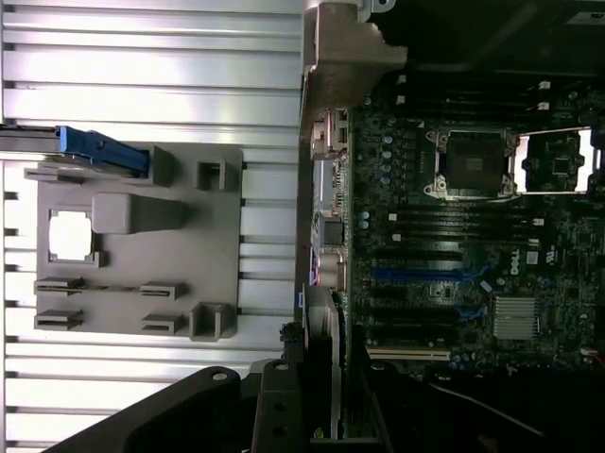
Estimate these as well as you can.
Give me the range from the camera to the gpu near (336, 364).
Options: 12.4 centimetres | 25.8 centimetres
12.4 centimetres
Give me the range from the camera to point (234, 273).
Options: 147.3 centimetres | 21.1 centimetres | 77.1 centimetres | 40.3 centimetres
40.3 centimetres
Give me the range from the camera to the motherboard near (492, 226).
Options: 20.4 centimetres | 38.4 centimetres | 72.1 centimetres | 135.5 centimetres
38.4 centimetres
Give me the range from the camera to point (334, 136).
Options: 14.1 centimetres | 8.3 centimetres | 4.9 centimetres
14.1 centimetres
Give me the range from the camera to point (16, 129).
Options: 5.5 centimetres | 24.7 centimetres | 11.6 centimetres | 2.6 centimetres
24.7 centimetres
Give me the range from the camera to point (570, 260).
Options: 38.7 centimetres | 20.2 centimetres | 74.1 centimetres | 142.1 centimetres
38.7 centimetres
